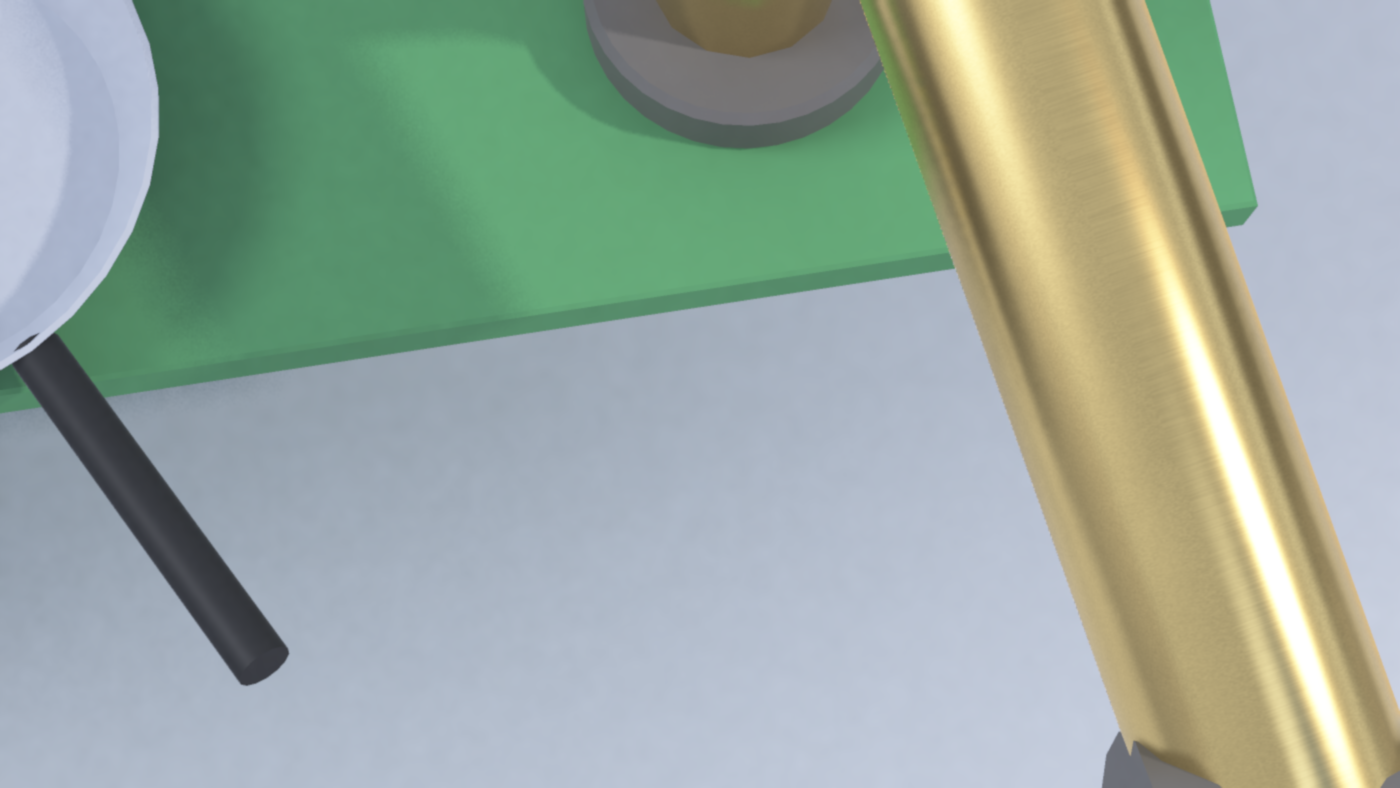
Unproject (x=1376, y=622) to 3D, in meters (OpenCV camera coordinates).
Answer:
(0.527, 0.178, 1.649)

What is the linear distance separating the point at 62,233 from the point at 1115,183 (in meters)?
0.488

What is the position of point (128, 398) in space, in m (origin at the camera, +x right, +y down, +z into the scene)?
(-0.456, 0.004, 1.690)

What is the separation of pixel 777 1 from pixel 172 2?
279 millimetres

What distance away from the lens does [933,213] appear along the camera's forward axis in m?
0.910

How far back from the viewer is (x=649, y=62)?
88.9 centimetres

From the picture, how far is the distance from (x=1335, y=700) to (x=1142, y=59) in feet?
0.639

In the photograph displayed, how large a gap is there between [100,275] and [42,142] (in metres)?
0.093

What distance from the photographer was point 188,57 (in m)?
0.927

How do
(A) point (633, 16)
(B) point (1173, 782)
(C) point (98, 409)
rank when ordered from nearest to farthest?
(B) point (1173, 782) → (C) point (98, 409) → (A) point (633, 16)

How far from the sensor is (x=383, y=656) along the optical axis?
1640mm

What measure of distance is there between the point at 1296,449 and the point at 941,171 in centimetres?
13.4

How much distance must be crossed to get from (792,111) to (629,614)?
82.2 cm

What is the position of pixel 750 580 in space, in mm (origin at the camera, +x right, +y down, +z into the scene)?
(40, 146, 1656)

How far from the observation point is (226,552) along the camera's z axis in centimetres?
166.0

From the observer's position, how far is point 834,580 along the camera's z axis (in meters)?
1.656

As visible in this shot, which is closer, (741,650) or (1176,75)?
(1176,75)

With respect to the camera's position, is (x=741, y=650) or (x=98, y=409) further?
(x=741, y=650)

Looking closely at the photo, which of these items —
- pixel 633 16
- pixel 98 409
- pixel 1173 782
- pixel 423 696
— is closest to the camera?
pixel 1173 782

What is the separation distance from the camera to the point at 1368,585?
1.656 meters

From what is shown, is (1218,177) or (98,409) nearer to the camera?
(98,409)

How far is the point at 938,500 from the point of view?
167.2 cm

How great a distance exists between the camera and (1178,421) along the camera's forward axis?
2.001ft
